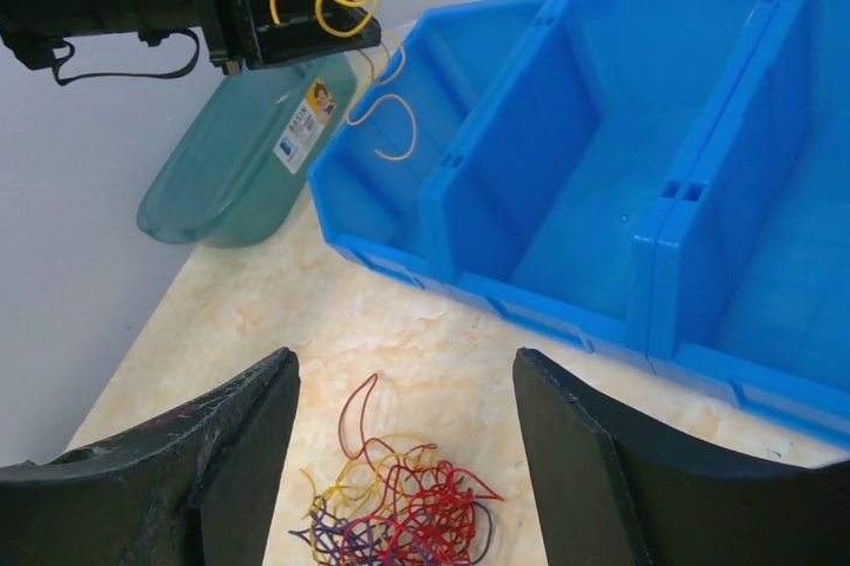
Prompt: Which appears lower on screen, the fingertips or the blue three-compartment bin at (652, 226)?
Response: the fingertips

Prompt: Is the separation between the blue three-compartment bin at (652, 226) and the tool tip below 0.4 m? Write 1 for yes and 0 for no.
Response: 1

